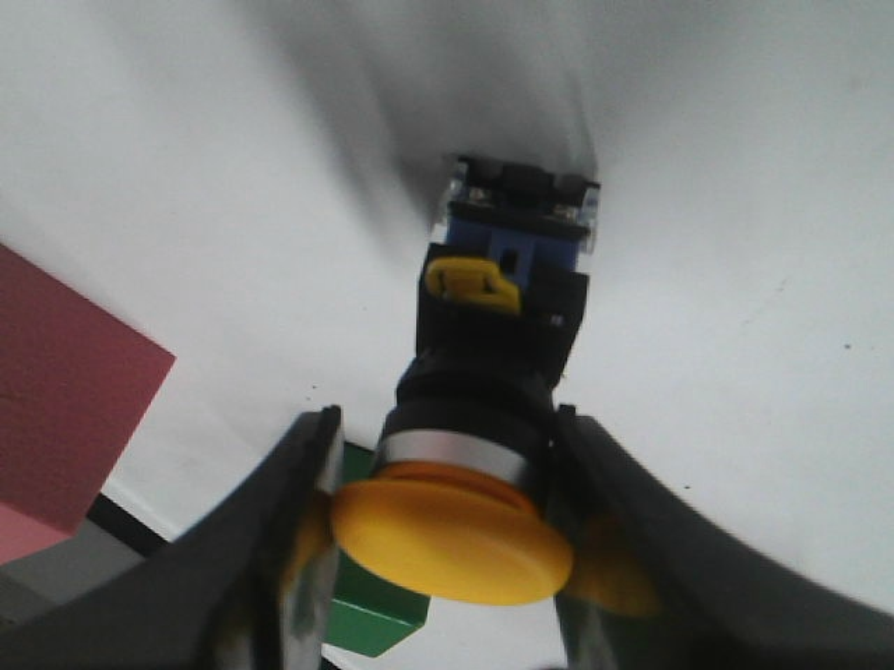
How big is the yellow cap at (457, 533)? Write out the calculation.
True span ≈ 3.4 cm
Opposite edges: (333, 510), (572, 555)
Span in the image = sqrt((572 - 333)^2 + (555 - 510)^2) = 243 px
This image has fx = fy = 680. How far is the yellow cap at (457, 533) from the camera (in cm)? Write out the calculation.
Depth = focal length * true span / span in the image = 680 * 3.4 / 243 = 9.5 cm
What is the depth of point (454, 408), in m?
0.106
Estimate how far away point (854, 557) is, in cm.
22.1
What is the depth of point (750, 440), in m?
0.187
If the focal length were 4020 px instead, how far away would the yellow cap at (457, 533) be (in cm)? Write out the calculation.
Depth = focal length * true span / span in the image = 4020 * 3.4 / 243 = 56.2 cm
